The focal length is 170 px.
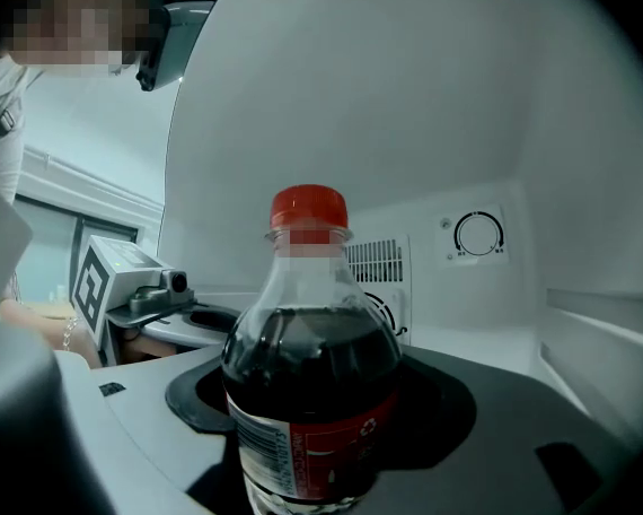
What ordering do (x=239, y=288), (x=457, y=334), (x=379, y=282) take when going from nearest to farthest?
(x=457, y=334), (x=379, y=282), (x=239, y=288)

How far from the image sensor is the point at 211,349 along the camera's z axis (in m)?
0.092

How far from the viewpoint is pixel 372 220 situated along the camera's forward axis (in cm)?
18.4

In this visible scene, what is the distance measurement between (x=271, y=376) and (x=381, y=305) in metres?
0.129

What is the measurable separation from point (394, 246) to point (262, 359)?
150 millimetres

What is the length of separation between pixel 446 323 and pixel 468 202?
105mm

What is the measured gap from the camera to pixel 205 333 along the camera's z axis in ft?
0.312

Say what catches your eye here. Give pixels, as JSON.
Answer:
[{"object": "bottle", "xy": [313, 340]}, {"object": "fridge", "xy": [586, 193]}]

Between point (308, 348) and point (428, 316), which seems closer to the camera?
point (308, 348)

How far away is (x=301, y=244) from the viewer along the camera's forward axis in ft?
0.310

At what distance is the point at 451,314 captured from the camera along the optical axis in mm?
121

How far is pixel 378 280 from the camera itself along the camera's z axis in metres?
0.172

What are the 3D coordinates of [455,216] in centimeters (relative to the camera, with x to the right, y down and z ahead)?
(11.6, -3.5, 12.5)

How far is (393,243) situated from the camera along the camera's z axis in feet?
0.543

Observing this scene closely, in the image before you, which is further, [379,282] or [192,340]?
[379,282]

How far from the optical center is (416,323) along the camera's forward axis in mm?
140

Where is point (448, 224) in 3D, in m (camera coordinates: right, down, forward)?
(0.111, -0.029, 0.129)

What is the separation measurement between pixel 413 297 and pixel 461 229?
7.3cm
